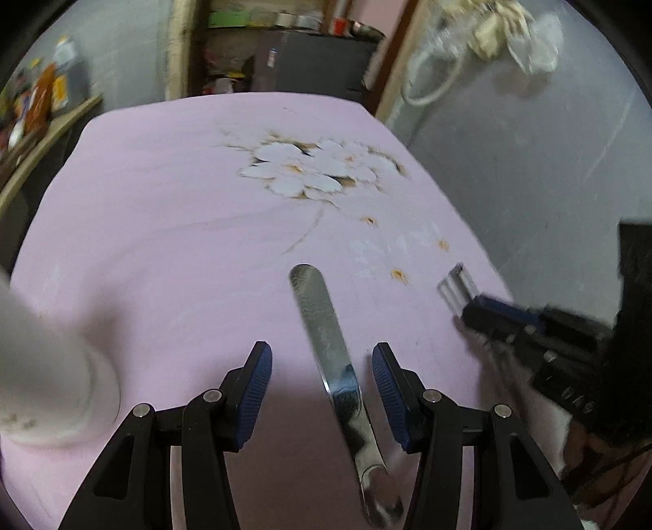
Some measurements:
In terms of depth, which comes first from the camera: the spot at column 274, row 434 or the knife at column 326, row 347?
spot at column 274, row 434
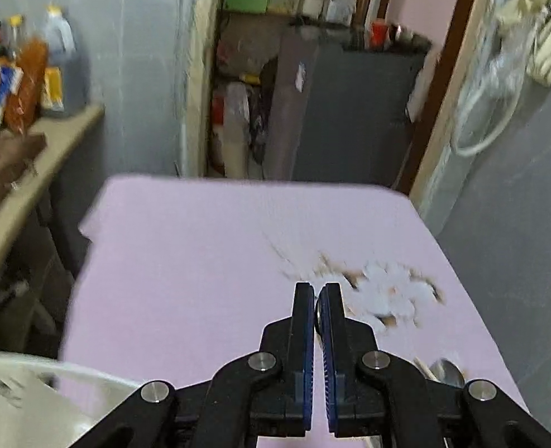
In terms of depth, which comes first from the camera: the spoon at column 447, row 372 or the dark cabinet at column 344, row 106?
spoon
